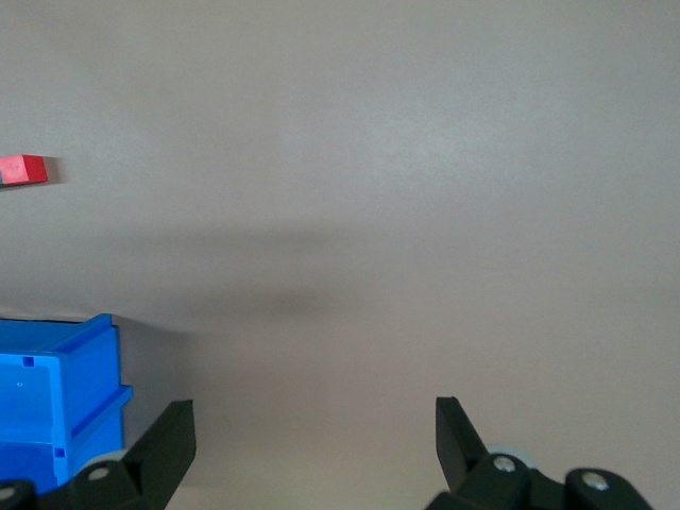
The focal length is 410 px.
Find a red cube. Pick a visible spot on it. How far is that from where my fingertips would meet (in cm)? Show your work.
Where the fingertips would meet: pixel (315, 406), depth ≈ 16.4 cm
Red cube: pixel (24, 169), depth ≈ 54.4 cm
Forward = object depth - fingertip depth = 54.4 - 16.4 = 38.0 cm
Right of the fingertips ≈ -41.4 cm
Down from the fingertips ≈ -17.6 cm
Straight-line distance = sqrt(forward^2 + right^2 + down^2) = sqrt(38.0^2 + (-41.4)^2 + (-17.6)^2) = 58.9 cm
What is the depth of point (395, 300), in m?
0.591
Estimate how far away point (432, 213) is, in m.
0.565
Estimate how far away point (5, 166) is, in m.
0.545
